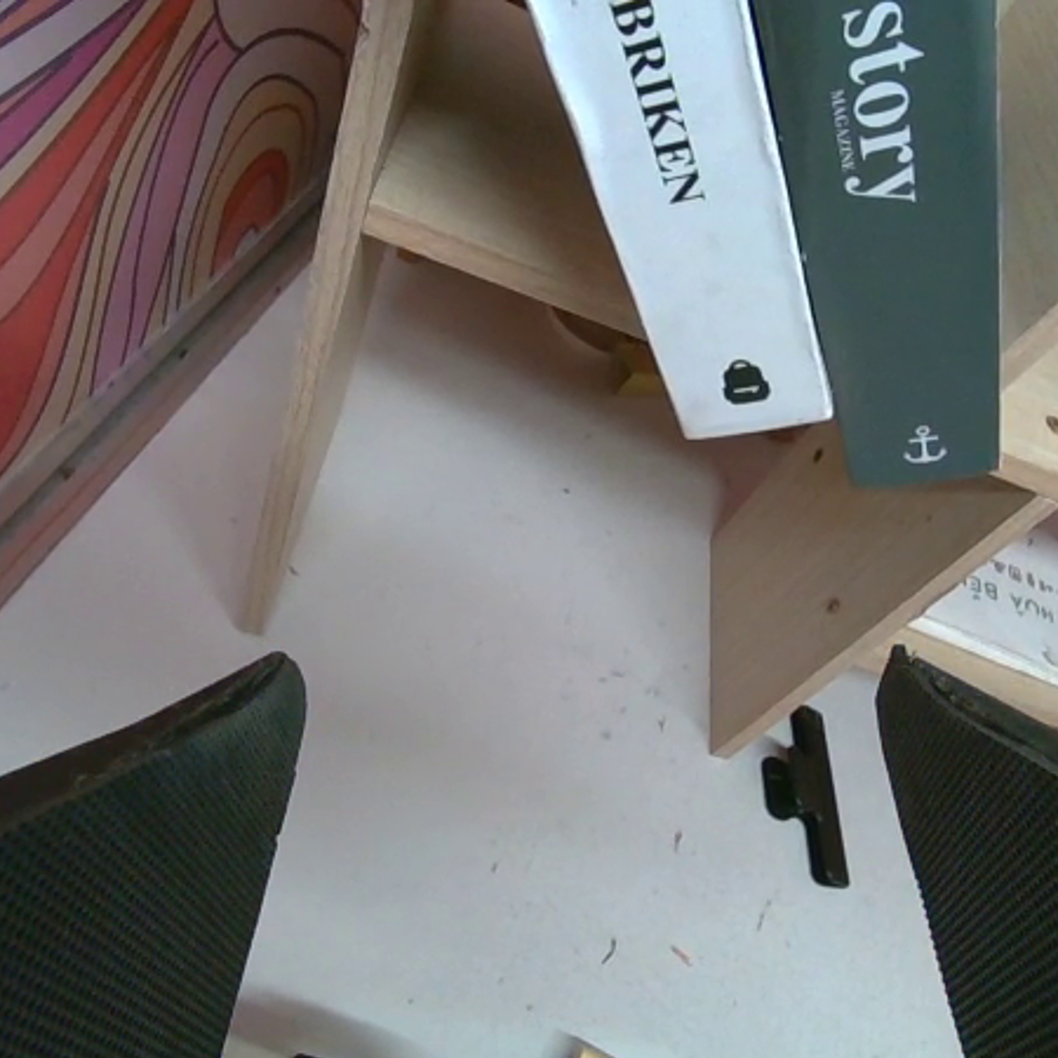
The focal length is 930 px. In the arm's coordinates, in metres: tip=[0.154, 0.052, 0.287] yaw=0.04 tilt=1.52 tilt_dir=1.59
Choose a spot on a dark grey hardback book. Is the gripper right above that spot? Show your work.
Dark grey hardback book: at (885, 88)
Going straight down, the gripper lands at: (312, 1006)
Gap right in the image ~ 0.031 m
Gap up in the image ~ 0.094 m
Image right, in the arm's axes = (cos(yaw), sin(yaw)) = (cos(0.04), sin(0.04)) = (0.999, 0.040)
Image up, in the arm's axes = (-sin(yaw), cos(yaw)) = (-0.040, 0.999)
Move = gap right * image right + gap up * image up = 0.031 * (0.999, 0.040) + 0.094 * (-0.040, 0.999) = (0.027, 0.095) m
New position = tip + move = (0.154, 0.052) + (0.027, 0.095) = (0.181, 0.147) m
Length of the move = sqrt(0.027**2 + 0.095**2) = 0.099 m
Lined up (within 0.02 m)? 0.099 >= 0.02, so no
